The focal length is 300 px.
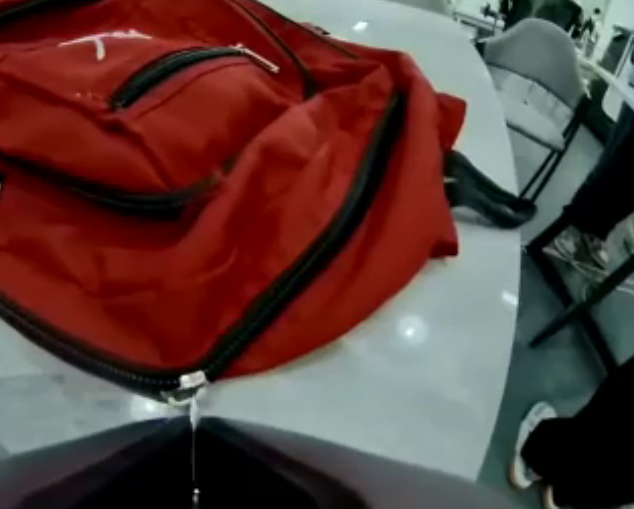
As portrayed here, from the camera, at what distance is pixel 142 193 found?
0.12 meters

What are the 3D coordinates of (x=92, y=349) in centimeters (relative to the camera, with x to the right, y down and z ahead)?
(-9.0, 4.1, 10.0)

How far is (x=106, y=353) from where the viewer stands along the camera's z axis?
101mm

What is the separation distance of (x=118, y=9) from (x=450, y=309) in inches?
12.11

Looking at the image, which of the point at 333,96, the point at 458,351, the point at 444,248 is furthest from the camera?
the point at 333,96

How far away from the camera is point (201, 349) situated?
0.11m

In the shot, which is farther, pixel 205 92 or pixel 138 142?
pixel 205 92

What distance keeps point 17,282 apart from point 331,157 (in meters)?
0.18

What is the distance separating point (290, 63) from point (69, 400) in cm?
26.8

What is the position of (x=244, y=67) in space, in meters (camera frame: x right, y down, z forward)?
(-0.039, -0.122, 0.181)

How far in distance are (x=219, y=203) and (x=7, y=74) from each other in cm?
15.7

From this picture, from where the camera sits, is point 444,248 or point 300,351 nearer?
point 300,351

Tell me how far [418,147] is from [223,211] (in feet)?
0.38

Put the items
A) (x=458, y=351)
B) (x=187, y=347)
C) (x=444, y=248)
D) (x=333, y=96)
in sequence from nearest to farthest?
(x=187, y=347) → (x=458, y=351) → (x=444, y=248) → (x=333, y=96)

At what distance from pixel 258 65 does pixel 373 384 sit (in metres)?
0.21

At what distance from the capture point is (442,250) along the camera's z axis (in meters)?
0.17

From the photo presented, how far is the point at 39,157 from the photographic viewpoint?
0.11 m

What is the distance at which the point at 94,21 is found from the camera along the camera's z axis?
0.540 ft

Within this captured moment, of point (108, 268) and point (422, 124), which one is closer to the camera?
point (108, 268)

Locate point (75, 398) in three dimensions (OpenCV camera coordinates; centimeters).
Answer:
(-9.2, 6.0, 8.9)

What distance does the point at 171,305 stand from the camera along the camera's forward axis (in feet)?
0.37

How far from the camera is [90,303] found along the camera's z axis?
107 mm

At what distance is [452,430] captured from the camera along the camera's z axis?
0.393 feet
